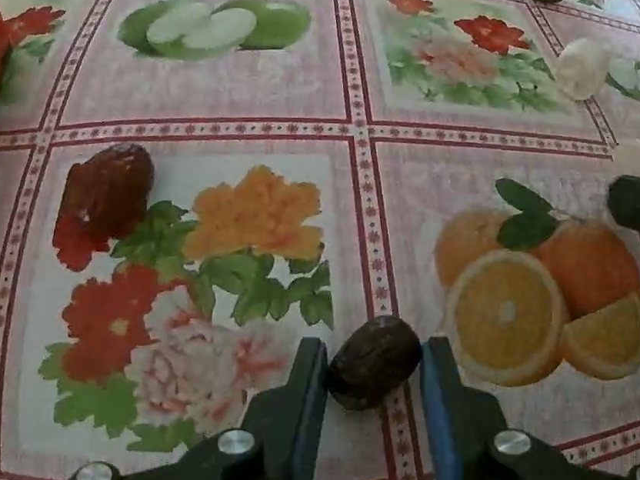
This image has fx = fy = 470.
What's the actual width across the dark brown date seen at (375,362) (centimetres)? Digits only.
1.9
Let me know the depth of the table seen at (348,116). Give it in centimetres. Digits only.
17.5
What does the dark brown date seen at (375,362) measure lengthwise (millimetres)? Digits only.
27
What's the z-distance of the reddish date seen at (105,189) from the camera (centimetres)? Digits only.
12.4
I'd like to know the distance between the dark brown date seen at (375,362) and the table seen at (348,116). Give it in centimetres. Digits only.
9.8
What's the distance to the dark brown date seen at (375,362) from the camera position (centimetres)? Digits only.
11.4
